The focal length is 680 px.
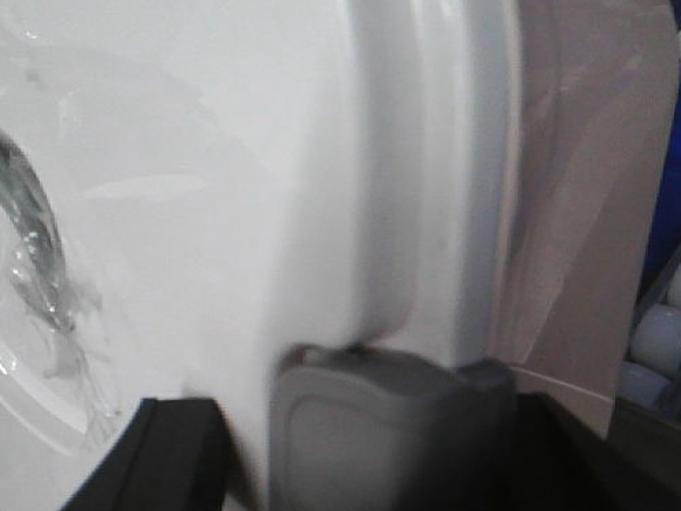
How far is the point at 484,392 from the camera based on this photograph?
83 millimetres

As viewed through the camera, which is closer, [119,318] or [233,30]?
[233,30]

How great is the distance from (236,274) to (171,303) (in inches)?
0.85

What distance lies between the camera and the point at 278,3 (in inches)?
3.16

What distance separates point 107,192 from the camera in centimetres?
12.4

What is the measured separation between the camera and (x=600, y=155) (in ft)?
0.338

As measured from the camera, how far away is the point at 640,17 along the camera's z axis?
0.356ft

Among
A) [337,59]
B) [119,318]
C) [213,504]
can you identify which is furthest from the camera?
[119,318]

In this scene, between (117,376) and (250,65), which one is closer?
(250,65)

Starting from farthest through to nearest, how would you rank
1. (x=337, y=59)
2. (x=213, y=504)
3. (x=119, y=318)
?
1. (x=119, y=318)
2. (x=213, y=504)
3. (x=337, y=59)

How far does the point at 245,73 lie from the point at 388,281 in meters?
0.033

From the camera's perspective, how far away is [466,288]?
0.084 metres

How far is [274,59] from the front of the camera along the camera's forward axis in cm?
8.4

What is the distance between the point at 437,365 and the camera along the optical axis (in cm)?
8.6

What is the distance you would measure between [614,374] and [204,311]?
7.9 cm

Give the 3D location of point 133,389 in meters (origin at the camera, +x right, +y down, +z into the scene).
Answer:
(-0.043, 0.028, 0.141)

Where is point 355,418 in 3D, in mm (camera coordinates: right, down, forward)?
(2, 20, 82)

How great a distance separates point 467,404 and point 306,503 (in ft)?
0.089

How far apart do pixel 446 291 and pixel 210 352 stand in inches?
1.80

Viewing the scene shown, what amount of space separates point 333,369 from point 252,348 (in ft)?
0.073

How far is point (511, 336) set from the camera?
3.71 inches

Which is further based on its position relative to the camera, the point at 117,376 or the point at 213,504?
the point at 117,376

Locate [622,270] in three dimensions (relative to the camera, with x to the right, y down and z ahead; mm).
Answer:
(50, 3, 121)
